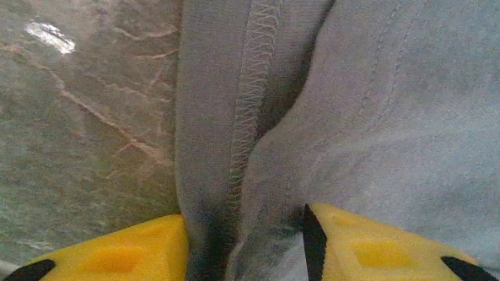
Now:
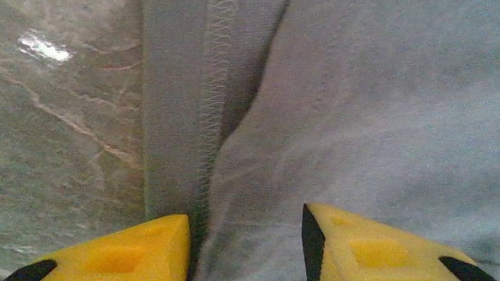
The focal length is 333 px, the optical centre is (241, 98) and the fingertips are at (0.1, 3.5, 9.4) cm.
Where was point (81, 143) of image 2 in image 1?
[106, 136]
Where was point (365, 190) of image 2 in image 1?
[399, 195]
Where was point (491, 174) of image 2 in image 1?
out of view
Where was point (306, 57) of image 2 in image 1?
[353, 53]
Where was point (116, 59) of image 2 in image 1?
[150, 46]
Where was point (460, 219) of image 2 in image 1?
[493, 231]
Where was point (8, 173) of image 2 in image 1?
[27, 164]
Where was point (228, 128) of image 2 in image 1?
[266, 123]
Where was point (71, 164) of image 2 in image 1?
[94, 158]
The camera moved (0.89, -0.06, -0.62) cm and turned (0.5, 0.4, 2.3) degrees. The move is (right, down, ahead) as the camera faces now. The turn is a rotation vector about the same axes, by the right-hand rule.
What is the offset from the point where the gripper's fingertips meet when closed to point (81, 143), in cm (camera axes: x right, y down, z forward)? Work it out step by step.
In image 1: (106, 136)
Lens distortion: small
Corrected for the turn = (106, 136) rotated by (-0.5, -0.4, -2.3) degrees = (105, 145)
Shift in x = 105 - 81 = 24 px
Pixels from centre = 105 - 241 = -136 px
Depth = (focal length · move right - pixels from centre · move ahead) / shift = (333 · 0.89 - (-136) · (-0.62)) / 24 = (296.37 - 84.32) / 24 = 212.05 / 24 = 8.8 cm
Right of the camera = (x - centre x) · depth / focal length = (81 - 241) · 8.8 / 333 = -4.2 cm
Down from the camera = (y - centre y) · depth / focal length = (143 - 98) · 8.8 / 333 = 1.2 cm
Offset = (right, down, depth) - fingertips = (-4.2, 1.2, 8.8) - (0.1, 3.5, 9.4) = (-4.3, -2.3, -0.6) cm
Between the fingers? no
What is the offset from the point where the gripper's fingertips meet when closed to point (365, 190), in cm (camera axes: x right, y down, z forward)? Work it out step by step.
In image 1: (399, 195)
Lens distortion: small
Corrected for the turn = (399, 195) rotated by (-0.5, -0.4, -2.3) degrees = (400, 191)
Shift in x = 400 - 365 = 35 px
Pixels from centre = 400 - 241 = 159 px
Depth = (focal length · move right - pixels from centre · move ahead) / shift = (333 · 0.89 - 159 · (-0.62)) / 35 = (296.37 - (-98.58)) / 35 = 394.95 / 35 = 11.3 cm
Right of the camera = (x - centre x) · depth / focal length = (365 - 241) · 11.3 / 333 = 4.2 cm
Down from the camera = (y - centre y) · depth / focal length = (190 - 98) · 11.3 / 333 = 3.1 cm
Offset = (right, down, depth) - fingertips = (4.2, 3.1, 11.3) - (0.1, 3.5, 9.4) = (4.1, -0.4, 1.9) cm
Between the fingers? no
